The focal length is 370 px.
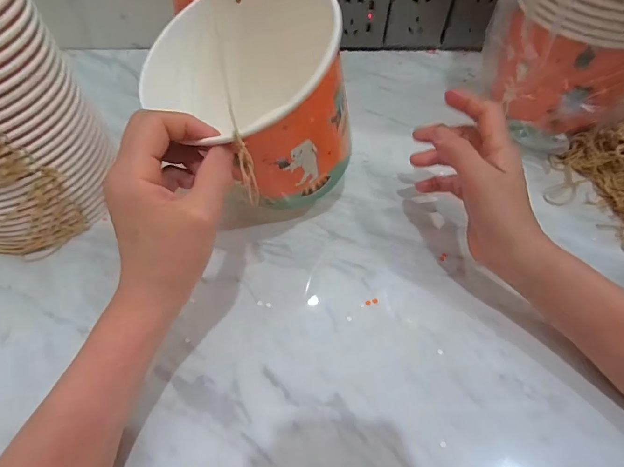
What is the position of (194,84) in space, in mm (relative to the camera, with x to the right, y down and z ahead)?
(-112, -140, 354)

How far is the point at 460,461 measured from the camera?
0.878ft

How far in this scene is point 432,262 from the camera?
36.5 cm

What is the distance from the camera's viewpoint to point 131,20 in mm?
532

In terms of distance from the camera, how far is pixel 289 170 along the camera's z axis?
308mm

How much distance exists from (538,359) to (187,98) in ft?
1.293

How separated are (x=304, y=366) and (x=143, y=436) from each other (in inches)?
5.36

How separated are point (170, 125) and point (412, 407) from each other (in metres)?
0.275

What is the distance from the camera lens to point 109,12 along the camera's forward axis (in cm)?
52.6

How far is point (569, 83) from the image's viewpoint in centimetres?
38.8

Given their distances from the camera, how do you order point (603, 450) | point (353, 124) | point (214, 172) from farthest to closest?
point (353, 124) > point (603, 450) > point (214, 172)

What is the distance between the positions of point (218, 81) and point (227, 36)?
0.132 feet

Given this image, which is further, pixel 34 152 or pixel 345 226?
pixel 345 226

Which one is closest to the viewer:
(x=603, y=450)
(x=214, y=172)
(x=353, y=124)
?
(x=214, y=172)

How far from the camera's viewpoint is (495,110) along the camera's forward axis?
0.305 m

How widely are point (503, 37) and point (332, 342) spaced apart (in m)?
0.377

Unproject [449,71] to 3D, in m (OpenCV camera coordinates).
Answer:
(0.204, -0.239, 0.565)

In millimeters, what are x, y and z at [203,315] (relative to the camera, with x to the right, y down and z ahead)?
(-101, 77, 333)

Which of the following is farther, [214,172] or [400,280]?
[400,280]

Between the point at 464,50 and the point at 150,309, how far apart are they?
1.931ft

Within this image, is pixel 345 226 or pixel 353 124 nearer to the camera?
pixel 345 226

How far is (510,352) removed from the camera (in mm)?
315

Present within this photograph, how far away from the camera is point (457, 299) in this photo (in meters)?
0.343
